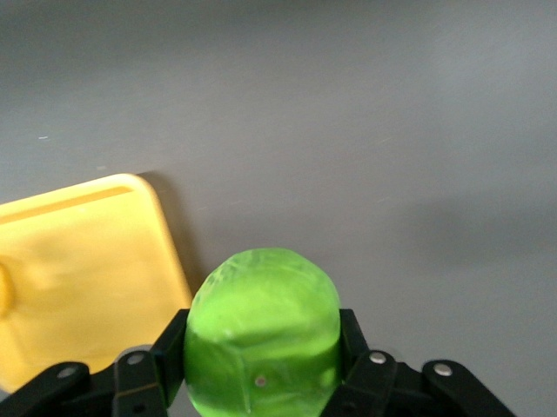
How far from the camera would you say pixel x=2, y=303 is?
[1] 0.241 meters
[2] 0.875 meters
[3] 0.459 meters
3
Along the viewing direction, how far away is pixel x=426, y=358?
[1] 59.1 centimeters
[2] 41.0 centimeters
2
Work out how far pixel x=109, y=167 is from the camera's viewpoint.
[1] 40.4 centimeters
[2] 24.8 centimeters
1
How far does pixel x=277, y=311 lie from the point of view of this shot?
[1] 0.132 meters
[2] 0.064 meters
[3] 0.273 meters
1
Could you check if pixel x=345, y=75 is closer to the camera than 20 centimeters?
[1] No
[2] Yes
1
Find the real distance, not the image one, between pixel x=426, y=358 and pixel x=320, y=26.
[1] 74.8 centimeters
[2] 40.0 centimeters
2
